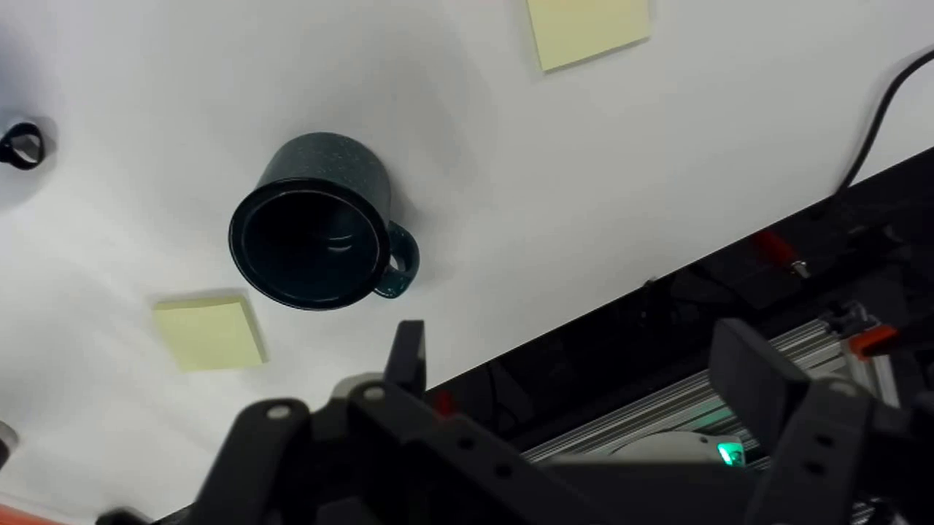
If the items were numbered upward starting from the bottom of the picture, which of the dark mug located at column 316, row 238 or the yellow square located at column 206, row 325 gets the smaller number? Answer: the yellow square
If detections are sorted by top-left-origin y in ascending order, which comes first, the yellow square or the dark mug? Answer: the dark mug
